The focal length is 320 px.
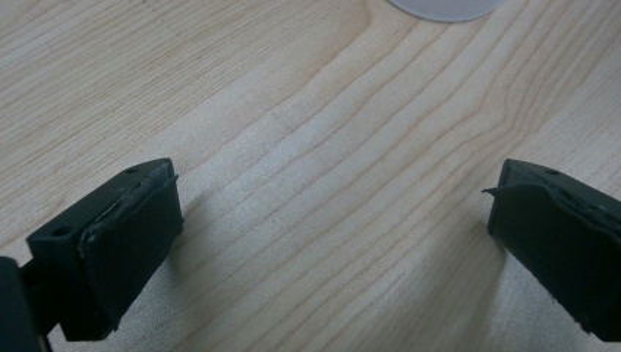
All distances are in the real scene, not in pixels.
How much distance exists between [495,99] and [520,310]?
0.070 metres

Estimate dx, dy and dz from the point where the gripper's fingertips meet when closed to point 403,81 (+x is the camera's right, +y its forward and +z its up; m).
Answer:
(0.024, 0.003, 0.041)

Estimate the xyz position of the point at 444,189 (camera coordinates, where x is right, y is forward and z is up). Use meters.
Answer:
(0.043, 0.100, -0.005)

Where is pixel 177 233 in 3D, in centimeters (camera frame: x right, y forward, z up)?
(-3.8, 9.2, -1.7)

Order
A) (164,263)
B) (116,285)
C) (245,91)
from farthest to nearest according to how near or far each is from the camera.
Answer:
(245,91), (164,263), (116,285)

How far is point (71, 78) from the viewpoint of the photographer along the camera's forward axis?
117mm

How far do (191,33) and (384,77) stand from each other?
77 mm

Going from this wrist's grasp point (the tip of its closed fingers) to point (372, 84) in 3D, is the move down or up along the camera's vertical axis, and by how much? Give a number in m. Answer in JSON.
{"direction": "up", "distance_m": 0.040}

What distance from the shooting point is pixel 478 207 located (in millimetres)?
98

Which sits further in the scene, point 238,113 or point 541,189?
point 238,113

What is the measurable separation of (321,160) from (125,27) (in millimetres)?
97

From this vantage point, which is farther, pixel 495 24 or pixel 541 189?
pixel 495 24

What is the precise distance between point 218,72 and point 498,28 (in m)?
0.111

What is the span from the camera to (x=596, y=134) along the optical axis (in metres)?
0.107

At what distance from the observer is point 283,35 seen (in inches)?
4.88

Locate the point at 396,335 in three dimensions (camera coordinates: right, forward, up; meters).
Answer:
(0.023, 0.085, -0.043)

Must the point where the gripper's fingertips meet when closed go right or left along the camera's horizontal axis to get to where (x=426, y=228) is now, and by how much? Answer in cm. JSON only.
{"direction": "right", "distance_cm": 2.5}

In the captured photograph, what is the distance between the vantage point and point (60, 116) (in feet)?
0.362

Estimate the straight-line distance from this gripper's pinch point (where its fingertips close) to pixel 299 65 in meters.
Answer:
0.050

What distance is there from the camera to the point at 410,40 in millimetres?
123

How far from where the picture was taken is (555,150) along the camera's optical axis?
0.345 feet

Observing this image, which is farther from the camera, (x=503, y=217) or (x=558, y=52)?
(x=558, y=52)

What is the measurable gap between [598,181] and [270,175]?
0.105 metres

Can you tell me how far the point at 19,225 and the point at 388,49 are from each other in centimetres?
13.8

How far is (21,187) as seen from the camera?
0.101m

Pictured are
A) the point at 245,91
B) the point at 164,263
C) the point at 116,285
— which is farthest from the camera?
the point at 245,91

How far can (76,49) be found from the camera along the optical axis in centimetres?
12.2
